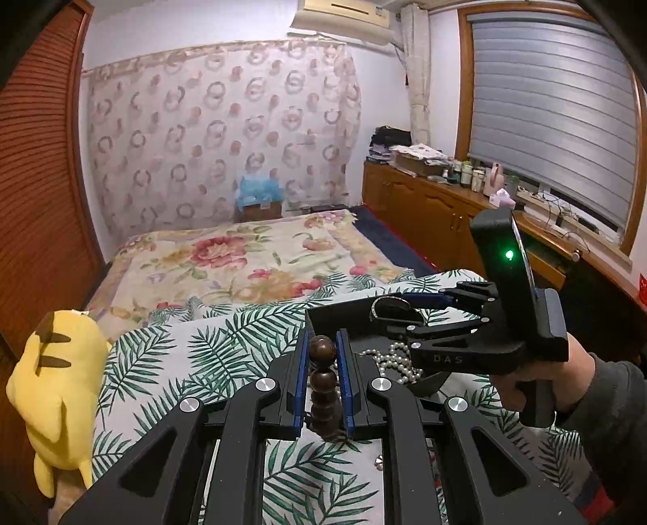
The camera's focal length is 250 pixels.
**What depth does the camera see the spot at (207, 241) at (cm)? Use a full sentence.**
From where the picture was taken, the spot at (207, 241) is about 114.7 centimetres away.

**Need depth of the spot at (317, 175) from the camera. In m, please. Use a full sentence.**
The spot at (317, 175) has a depth from the camera of 2.042 metres.

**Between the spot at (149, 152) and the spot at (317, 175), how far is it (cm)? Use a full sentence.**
The spot at (317, 175) and the spot at (149, 152) sit about 144.0 centimetres from each other.

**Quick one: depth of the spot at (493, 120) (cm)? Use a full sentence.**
The camera sees the spot at (493, 120) at a depth of 125.2 centimetres.

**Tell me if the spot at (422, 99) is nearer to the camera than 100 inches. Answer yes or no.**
Yes.

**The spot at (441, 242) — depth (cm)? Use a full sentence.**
Relative to the camera, the spot at (441, 242) sits at a depth of 153.8 centimetres.

